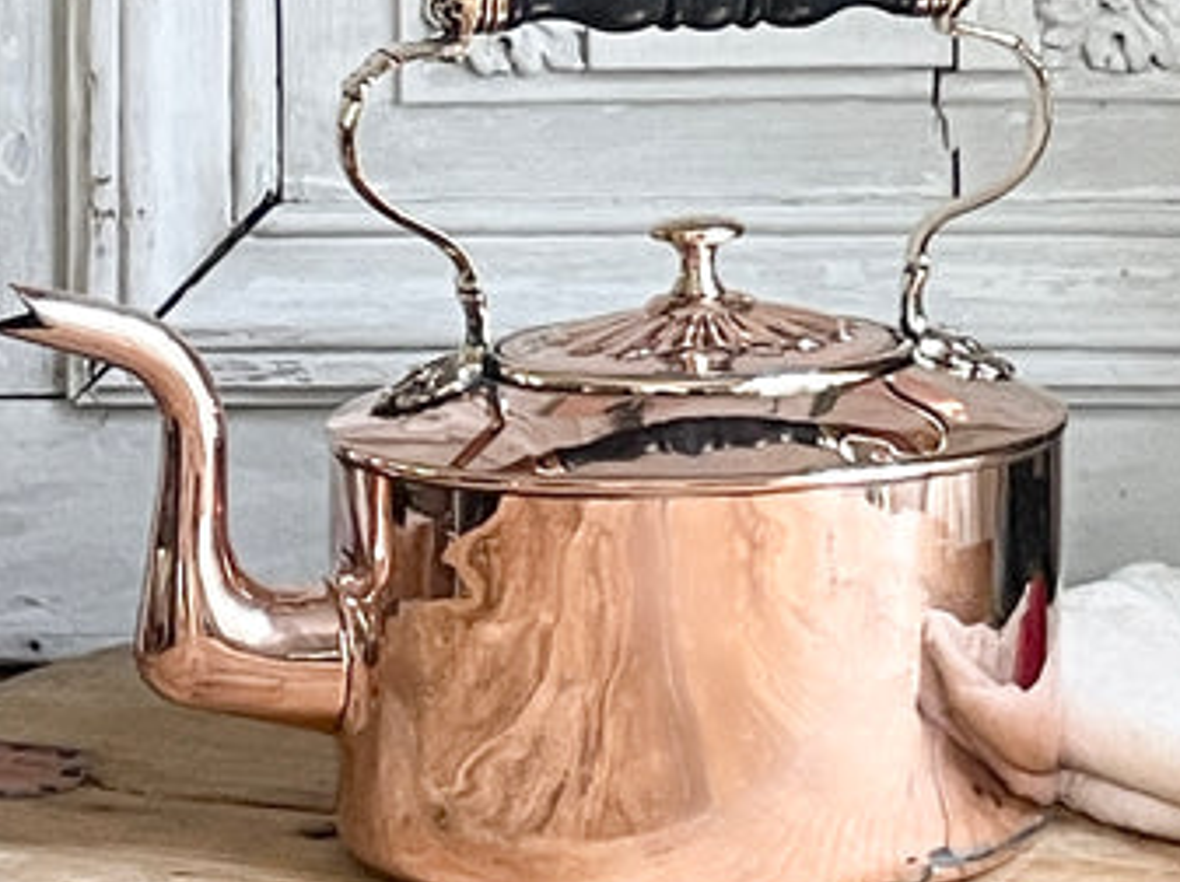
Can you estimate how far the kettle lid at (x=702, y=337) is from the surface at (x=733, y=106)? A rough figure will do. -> 0.3 m
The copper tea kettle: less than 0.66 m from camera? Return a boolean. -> false
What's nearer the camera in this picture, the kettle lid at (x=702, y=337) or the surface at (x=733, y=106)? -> the kettle lid at (x=702, y=337)
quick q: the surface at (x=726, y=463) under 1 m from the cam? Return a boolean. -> false
